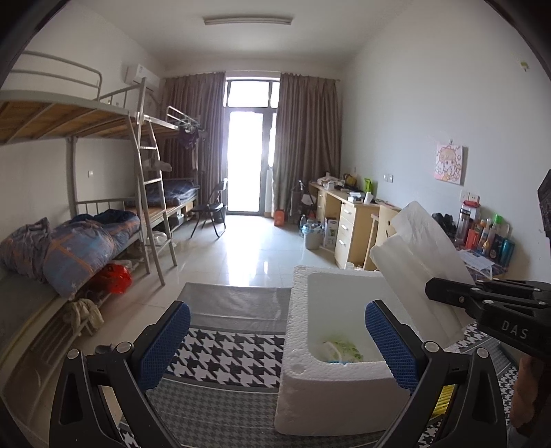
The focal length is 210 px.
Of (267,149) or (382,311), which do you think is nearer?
(382,311)

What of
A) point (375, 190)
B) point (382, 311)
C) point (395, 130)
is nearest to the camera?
point (382, 311)

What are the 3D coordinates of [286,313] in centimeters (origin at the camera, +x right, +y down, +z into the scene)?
(1.8, 15.4, 42.9)

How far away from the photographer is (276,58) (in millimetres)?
2794

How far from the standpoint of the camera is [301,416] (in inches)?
6.04

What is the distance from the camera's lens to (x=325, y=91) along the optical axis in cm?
311.4

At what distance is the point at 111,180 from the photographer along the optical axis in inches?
84.69

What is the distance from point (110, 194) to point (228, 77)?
111.00 inches

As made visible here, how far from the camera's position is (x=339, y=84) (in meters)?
3.057

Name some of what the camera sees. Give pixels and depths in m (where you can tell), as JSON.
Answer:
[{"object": "foam sheet", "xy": [420, 255], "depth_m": 0.152}, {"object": "white styrofoam box", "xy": [303, 310], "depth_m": 0.200}, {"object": "green-printed white packet", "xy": [341, 348]}]

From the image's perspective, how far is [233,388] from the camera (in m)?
0.250

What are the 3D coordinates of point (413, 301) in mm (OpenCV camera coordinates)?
(113, 51, 145)

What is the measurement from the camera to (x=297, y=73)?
9.700ft

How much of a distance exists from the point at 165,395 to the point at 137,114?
1.924 m

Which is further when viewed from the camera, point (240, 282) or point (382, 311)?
point (240, 282)

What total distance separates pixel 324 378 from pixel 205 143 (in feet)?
12.511

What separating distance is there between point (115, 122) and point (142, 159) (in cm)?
47.7

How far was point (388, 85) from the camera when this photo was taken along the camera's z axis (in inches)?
68.93
